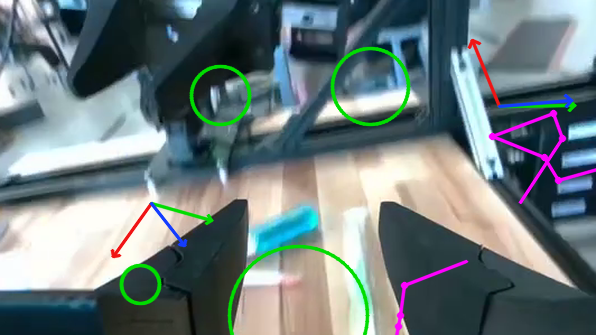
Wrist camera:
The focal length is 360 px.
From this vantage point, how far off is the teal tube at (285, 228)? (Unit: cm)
36.7 cm
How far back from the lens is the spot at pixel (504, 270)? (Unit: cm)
6.6 cm
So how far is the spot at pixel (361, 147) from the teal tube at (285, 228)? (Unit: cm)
19.0 cm
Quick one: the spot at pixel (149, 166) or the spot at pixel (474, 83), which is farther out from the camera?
the spot at pixel (149, 166)
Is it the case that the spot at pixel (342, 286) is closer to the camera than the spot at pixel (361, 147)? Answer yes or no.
yes
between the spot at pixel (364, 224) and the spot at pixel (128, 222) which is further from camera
the spot at pixel (128, 222)
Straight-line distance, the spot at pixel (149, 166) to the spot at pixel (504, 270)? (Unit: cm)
52.1 cm
